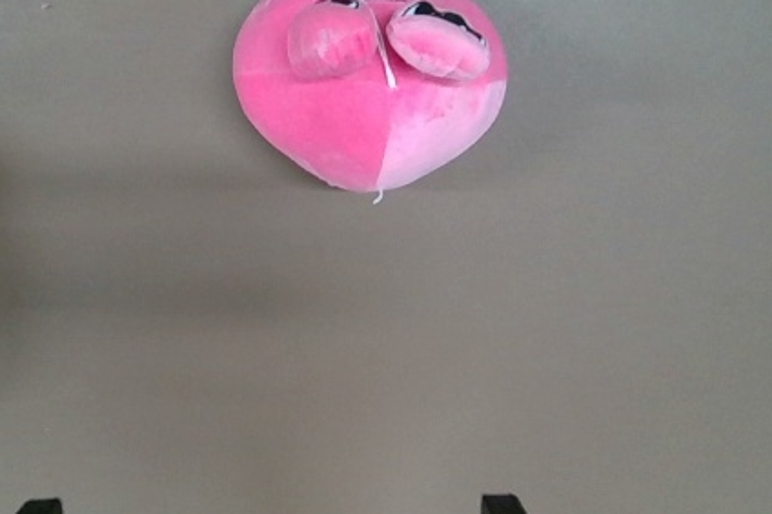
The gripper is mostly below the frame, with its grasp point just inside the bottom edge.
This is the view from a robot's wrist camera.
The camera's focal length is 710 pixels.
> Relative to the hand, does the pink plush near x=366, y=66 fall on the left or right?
Right
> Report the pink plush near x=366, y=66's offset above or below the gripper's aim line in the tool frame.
Up by 136 millimeters
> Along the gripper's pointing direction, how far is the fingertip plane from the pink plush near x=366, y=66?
255 millimeters
